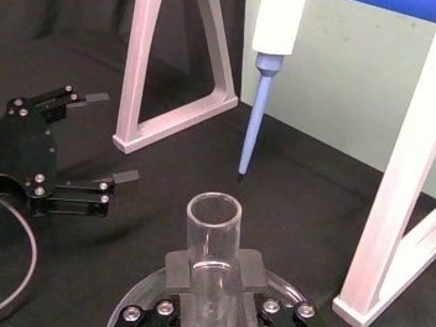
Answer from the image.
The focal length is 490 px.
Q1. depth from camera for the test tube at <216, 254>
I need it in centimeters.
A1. I'd estimate 14.7 cm.

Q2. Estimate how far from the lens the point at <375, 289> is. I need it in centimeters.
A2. Approximately 34.1 cm.

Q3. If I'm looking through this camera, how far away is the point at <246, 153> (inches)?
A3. Roughly 14.9 in from the viewpoint.

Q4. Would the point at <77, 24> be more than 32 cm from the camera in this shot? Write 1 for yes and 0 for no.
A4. 1

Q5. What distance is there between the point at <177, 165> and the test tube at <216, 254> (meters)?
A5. Just about 0.359 m.

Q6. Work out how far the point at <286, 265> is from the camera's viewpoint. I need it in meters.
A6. 0.400 m, roughly.

